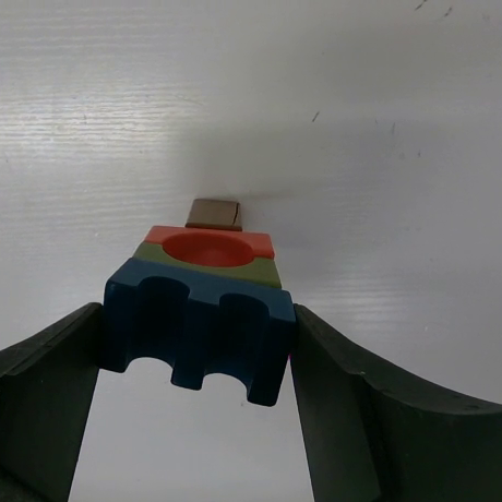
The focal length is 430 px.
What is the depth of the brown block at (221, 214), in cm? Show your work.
Physical size ≈ 2.8 cm
Edge pixels: (190, 212), (240, 216)
Size in pixels = √((240 − 190)² + (216 − 212)²) = 50 px
Depth = focal length × physical size ÷ size in pixels = 430 × 2.8 ÷ 50 = 24.1 cm
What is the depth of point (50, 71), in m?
0.249
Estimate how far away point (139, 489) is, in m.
0.358
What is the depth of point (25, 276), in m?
0.294
